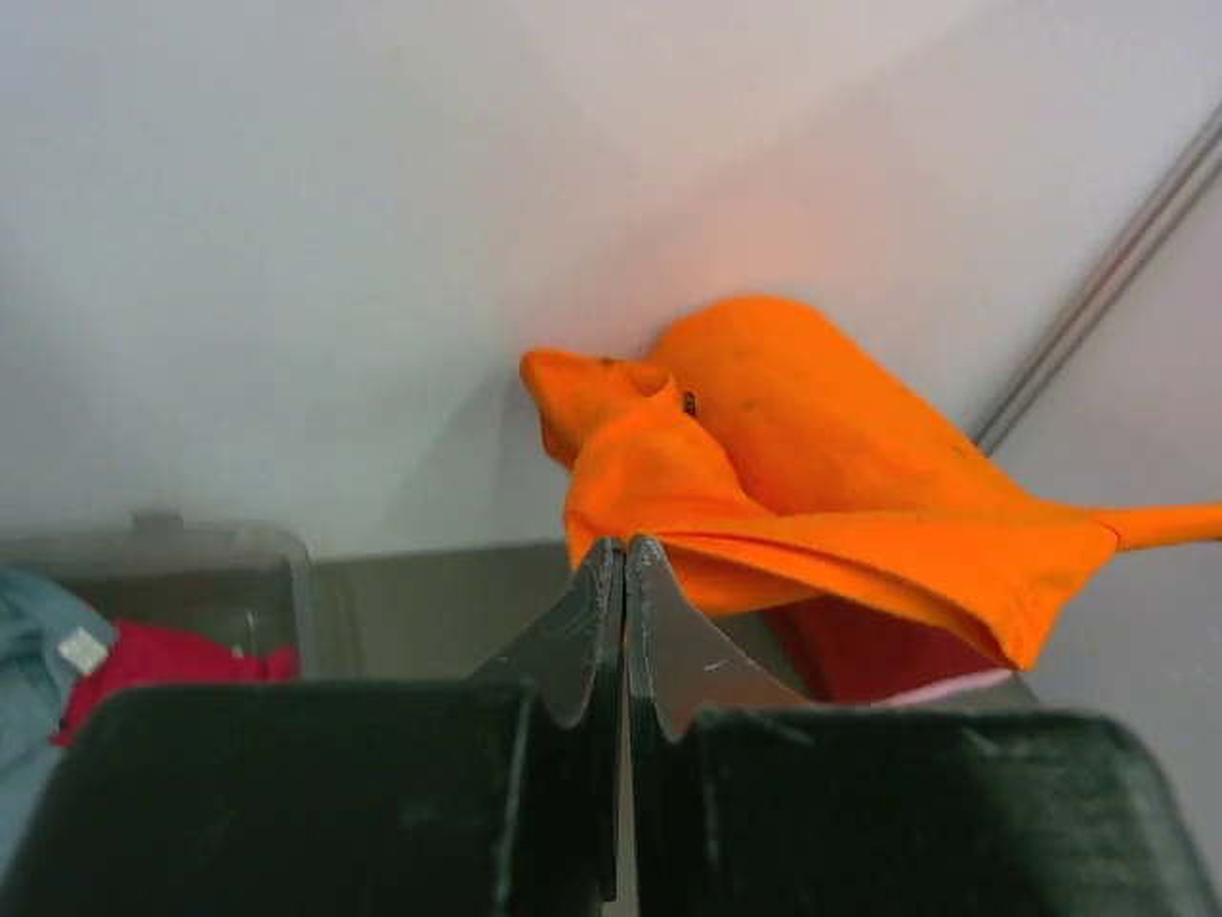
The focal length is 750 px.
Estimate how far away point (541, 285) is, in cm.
57.7
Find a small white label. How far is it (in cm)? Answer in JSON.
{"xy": [81, 652], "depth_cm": 52.7}
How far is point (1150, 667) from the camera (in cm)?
79.4
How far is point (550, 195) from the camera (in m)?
0.53
